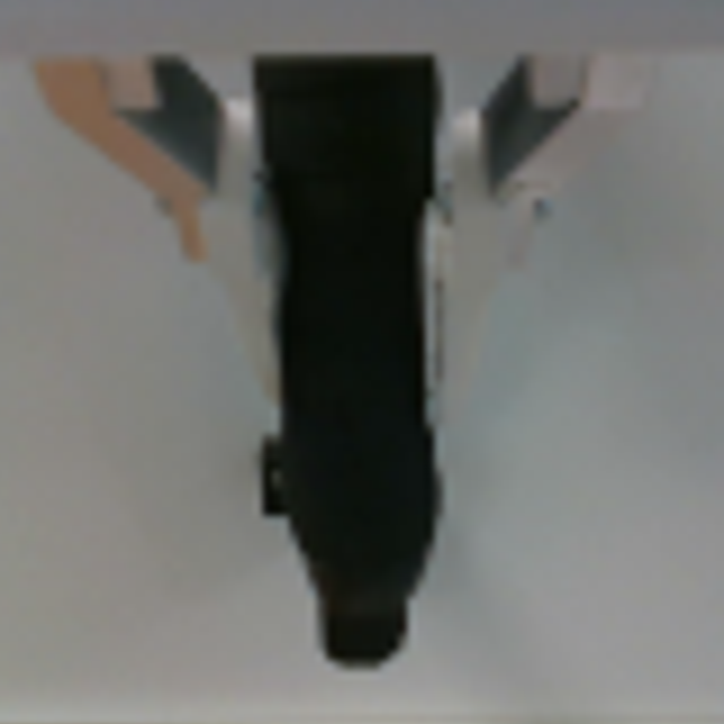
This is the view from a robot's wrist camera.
The scene depth at the white door near (628, 484) is 36.7 centimeters.
The surface at (13, 95) appears at a camera distance of 31.4 centimeters.
Of the surface at (185, 529) and the surface at (638, 194), the lower depth value goes to the surface at (638, 194).
The white door near (628, 484) and the surface at (438, 610) are 9.3 centimeters apart.
